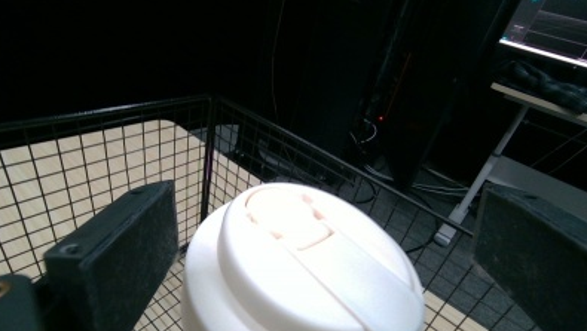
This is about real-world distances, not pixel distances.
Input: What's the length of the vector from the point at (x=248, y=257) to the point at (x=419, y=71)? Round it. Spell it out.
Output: one hundred sixty-two centimetres
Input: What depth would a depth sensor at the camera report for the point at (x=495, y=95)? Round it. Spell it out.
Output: one hundred forty-nine centimetres
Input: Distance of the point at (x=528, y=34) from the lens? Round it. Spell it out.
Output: one hundred thirty-eight centimetres
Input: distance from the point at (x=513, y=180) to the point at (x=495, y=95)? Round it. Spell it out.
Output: forty-four centimetres
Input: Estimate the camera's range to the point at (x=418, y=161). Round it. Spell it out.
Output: one hundred fifty centimetres
